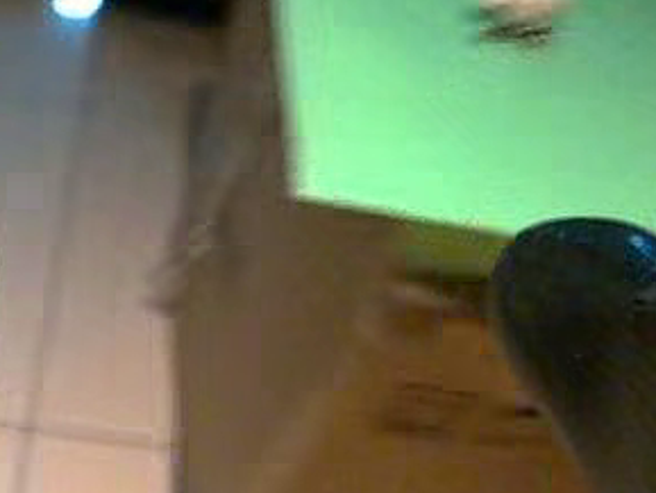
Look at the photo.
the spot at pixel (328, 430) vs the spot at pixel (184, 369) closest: the spot at pixel (328, 430)
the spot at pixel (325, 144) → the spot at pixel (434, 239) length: 6.0 centimetres
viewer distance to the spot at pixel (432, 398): 49.3 centimetres
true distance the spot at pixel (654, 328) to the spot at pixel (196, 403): 76.9 centimetres
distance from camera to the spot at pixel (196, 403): 82.4 centimetres
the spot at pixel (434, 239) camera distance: 39.4 centimetres
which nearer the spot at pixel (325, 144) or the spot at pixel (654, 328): the spot at pixel (654, 328)
